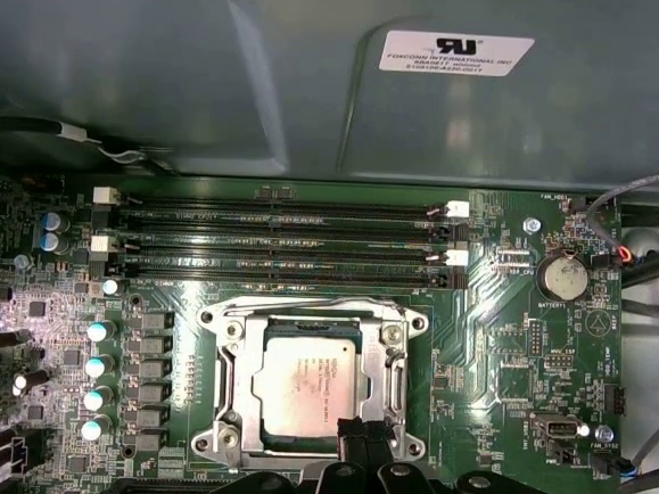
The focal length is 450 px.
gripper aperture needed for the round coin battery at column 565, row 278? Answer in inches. 0.9 in
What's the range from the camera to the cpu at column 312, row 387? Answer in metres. 0.193 m
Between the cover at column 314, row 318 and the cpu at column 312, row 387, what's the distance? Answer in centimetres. 3.0 cm
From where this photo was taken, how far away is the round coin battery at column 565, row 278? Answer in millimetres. 202 mm
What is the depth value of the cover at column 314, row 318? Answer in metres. 0.196 m
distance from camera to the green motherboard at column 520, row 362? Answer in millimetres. 205 mm
